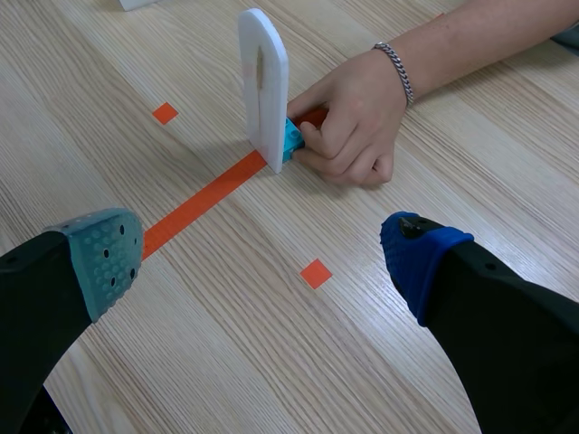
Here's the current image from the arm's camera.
nearer to lens (the card at pixel column 262, row 89 / the surface at column 458, row 271) ... the surface at column 458, row 271
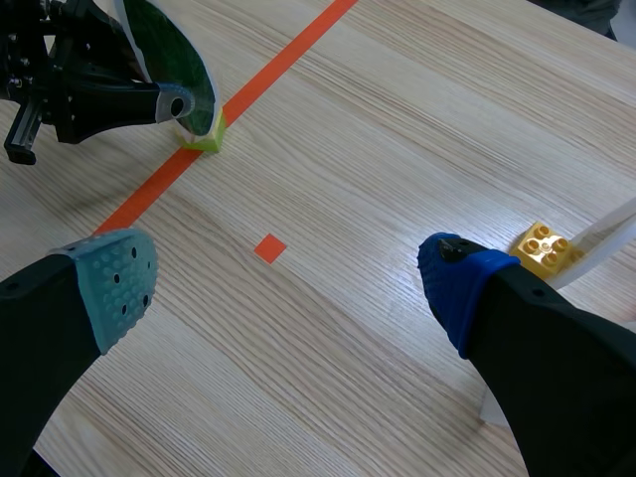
nearer to lens (the yellow studded block at pixel column 542, row 245 / the surface at column 279, row 59) ... the yellow studded block at pixel column 542, row 245
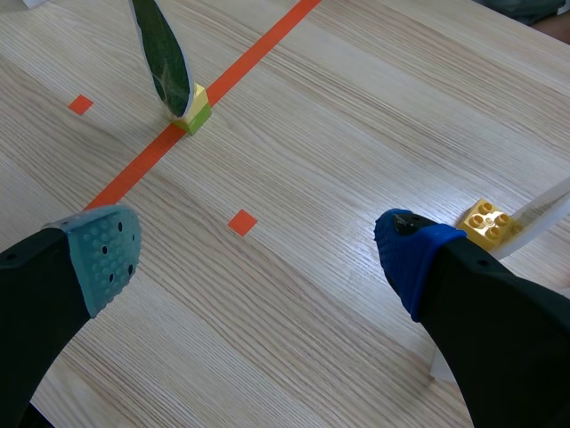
nearer to lens (the surface at column 125, row 78 / the card at pixel column 162, row 49) ... the card at pixel column 162, row 49
